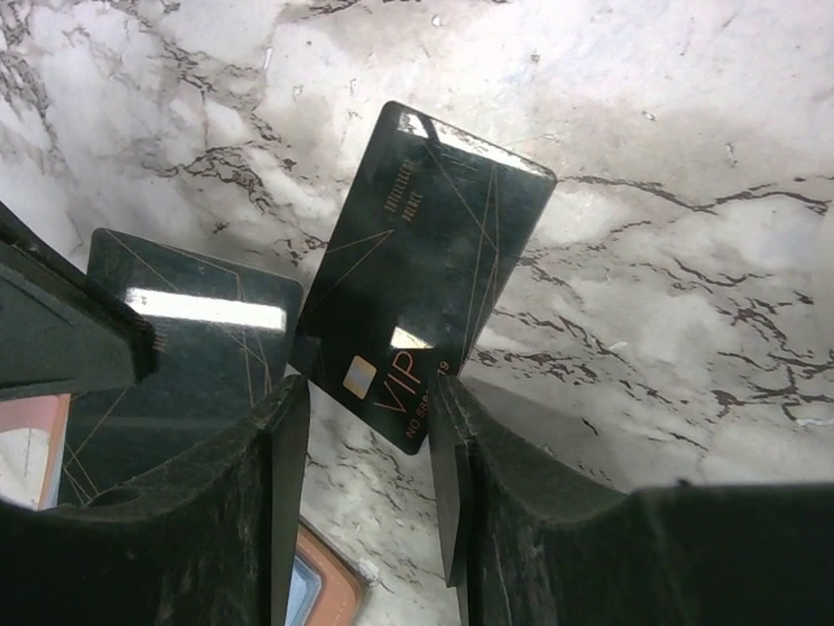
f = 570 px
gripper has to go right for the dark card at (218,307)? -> no
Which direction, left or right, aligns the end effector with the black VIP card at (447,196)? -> right
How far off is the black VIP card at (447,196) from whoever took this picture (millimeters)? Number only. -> 148
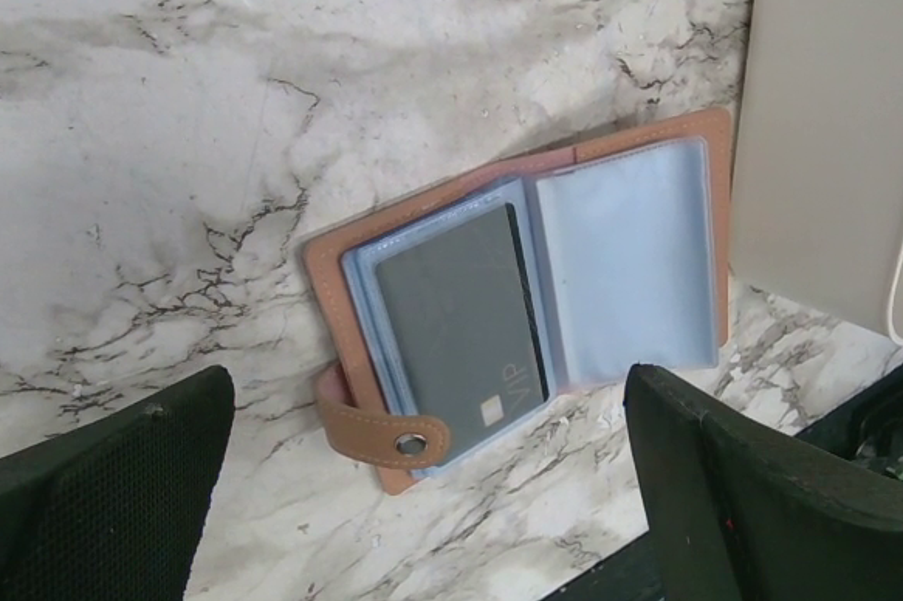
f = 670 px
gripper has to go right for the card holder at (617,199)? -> yes
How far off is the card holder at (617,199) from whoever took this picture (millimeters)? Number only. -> 232
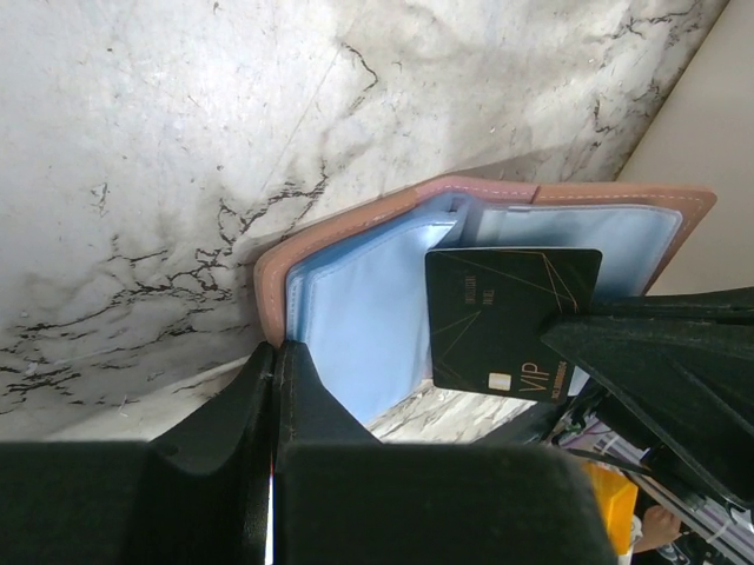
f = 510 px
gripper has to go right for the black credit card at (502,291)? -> yes
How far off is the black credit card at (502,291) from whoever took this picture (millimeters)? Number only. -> 176
